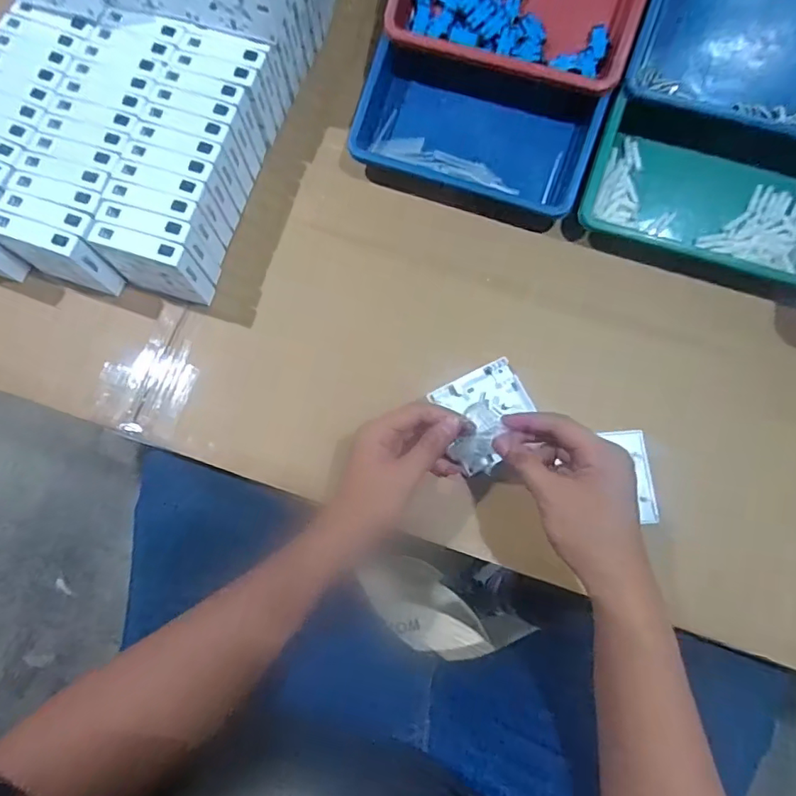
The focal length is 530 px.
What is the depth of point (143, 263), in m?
0.489
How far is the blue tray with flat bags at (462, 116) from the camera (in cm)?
56.4
